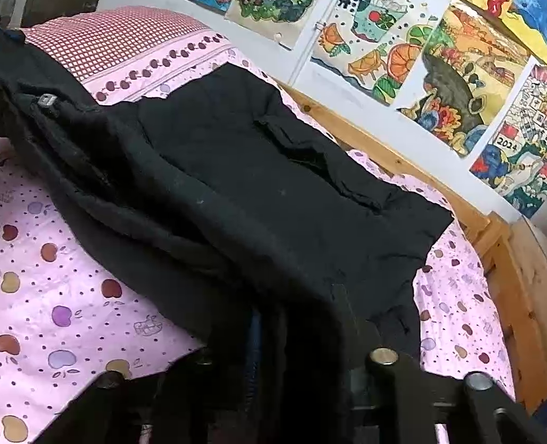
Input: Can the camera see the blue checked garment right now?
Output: No.
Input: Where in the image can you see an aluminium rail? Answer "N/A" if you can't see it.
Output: N/A
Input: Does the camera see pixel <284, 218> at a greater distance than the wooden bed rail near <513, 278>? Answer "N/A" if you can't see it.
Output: No.
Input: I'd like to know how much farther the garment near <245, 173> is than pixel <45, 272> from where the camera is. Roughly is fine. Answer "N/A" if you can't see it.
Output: 19 centimeters.
